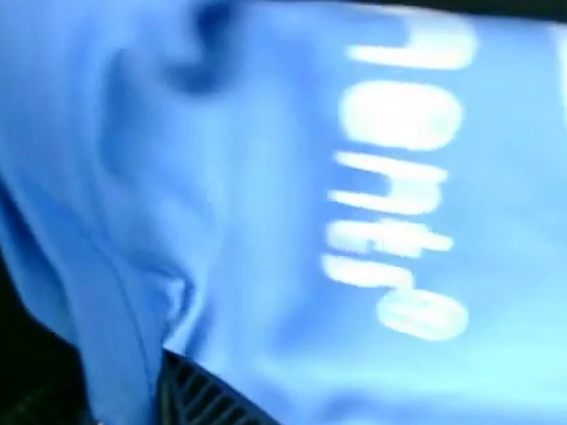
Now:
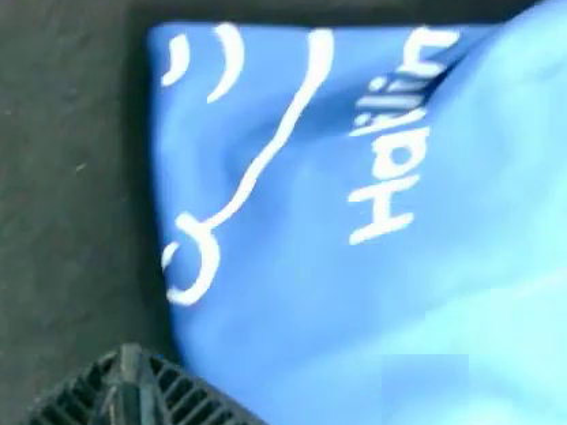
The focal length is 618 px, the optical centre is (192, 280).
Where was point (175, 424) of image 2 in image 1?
on the gripper
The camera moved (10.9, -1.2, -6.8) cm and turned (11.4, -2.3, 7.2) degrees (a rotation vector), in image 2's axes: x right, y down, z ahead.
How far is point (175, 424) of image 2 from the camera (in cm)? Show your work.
In image 1: it moves with the camera, so can't triangulate
Estimated depth ≈ 10.7 cm
